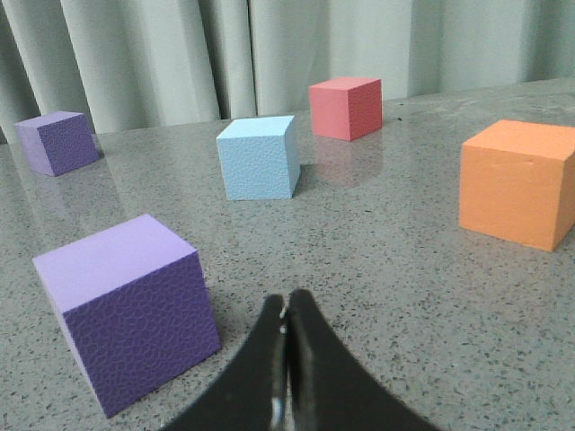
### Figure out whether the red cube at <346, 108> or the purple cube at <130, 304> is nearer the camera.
The purple cube

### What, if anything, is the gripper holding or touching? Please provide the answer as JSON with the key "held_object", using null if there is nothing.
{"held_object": null}

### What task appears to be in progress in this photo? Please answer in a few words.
Manipulating coloured blocks

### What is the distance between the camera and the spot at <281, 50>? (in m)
0.652 m

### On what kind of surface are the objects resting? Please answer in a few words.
A speckled grey countertop

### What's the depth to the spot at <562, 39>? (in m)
0.681 m

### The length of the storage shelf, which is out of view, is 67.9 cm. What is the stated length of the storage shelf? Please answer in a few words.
67.9 cm

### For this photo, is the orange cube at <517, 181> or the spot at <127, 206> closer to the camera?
The orange cube at <517, 181>

